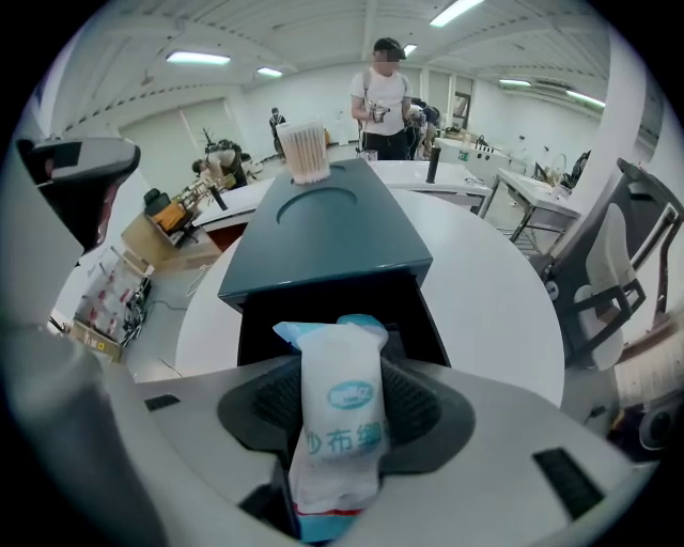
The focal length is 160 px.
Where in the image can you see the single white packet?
[340,411]

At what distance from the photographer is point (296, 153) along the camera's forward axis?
0.166 meters

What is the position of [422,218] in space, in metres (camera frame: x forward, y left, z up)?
(0.249, -0.129, 0.099)

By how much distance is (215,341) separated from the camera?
0.161 metres

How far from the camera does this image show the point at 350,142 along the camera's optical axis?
4.941 m

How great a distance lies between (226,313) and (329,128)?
676.0 cm

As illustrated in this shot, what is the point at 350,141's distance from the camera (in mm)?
4902

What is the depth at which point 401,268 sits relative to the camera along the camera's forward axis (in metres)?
0.101

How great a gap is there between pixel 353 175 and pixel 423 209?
146 mm

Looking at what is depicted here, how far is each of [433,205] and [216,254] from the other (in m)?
2.276

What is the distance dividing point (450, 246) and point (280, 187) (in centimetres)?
25.8

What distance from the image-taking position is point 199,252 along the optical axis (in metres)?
1.846

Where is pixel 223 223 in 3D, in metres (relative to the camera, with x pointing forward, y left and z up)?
(0.960, 0.852, 0.378)

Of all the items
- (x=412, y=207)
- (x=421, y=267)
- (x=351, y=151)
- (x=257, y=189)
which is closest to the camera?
(x=421, y=267)

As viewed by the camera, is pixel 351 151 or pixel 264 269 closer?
pixel 264 269

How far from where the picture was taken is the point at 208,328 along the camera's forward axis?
0.564 feet

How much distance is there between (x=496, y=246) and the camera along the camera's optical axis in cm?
19.6

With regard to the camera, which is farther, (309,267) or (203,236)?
(203,236)
